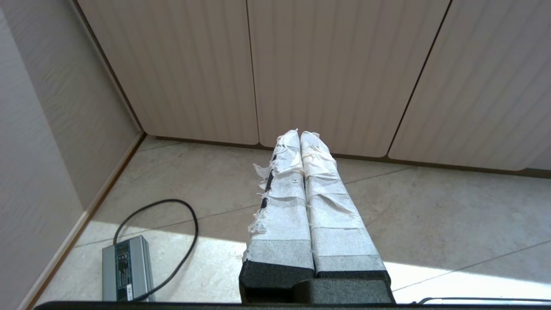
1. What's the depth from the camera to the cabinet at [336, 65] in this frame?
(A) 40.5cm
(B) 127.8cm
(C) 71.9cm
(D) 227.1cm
C
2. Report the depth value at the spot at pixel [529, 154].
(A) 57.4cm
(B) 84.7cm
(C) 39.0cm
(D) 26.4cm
B
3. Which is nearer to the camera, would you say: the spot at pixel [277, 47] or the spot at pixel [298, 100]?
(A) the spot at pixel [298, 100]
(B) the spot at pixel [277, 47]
B
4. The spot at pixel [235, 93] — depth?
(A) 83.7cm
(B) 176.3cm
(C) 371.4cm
A
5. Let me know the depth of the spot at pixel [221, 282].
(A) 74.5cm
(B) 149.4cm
A
